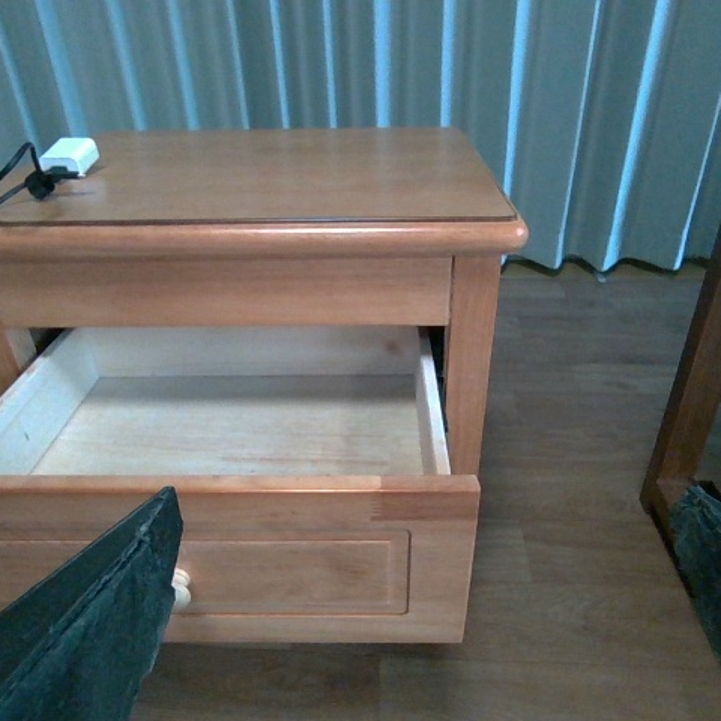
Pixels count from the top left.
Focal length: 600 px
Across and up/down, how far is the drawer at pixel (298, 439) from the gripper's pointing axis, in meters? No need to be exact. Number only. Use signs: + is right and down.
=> -0.07, 0.25
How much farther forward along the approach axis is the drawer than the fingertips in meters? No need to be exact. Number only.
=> 0.35
